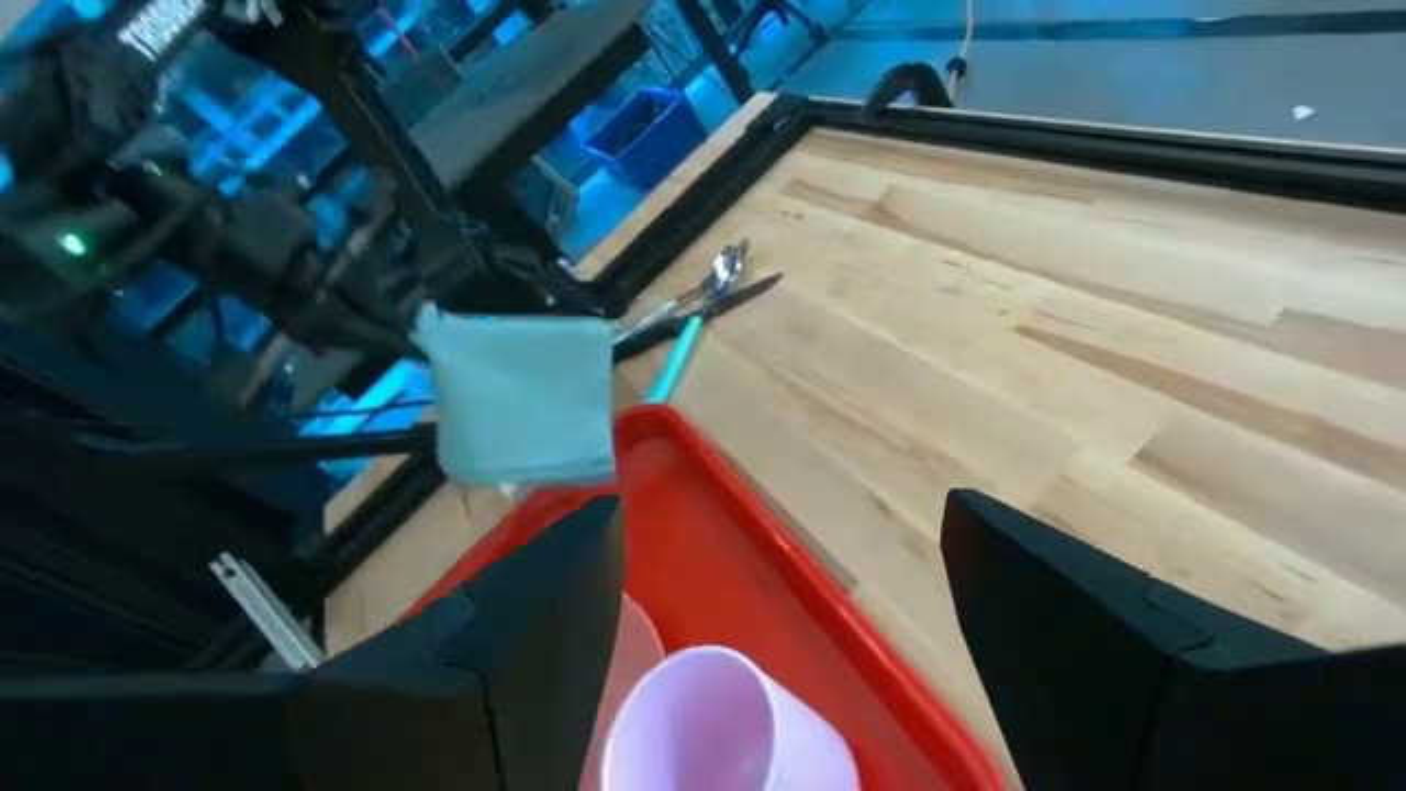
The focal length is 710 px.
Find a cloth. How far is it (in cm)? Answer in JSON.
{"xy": [519, 365], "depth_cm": 49.7}
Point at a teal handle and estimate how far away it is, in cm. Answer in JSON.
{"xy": [675, 363], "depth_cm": 63.1}
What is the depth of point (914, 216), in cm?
57.8
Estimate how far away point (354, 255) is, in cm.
47.1
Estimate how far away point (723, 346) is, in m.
0.618
